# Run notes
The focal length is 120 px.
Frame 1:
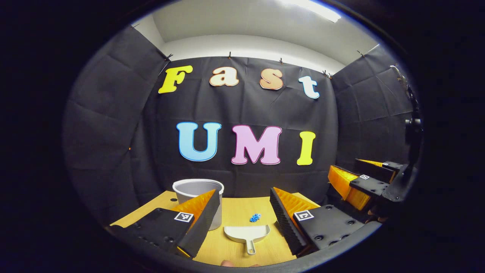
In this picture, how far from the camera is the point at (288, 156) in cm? 63.4 centimeters.
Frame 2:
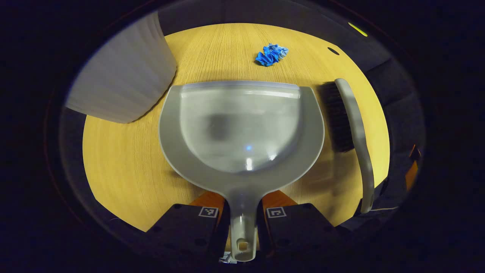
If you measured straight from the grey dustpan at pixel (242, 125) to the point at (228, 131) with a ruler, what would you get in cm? 2.0 centimeters.
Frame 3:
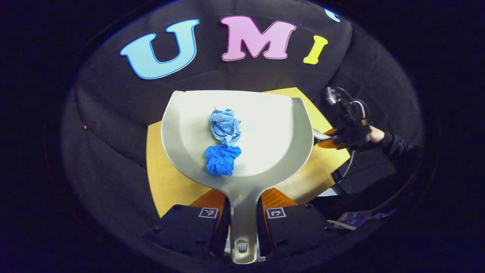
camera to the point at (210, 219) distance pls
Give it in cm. 6.1 centimeters.
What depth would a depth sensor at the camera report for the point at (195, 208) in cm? 7.2 centimeters.
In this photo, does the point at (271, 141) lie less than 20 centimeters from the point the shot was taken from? Yes.
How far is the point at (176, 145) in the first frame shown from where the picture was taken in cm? 58.7 centimeters.
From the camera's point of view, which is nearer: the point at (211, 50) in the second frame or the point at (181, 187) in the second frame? The point at (181, 187) in the second frame.
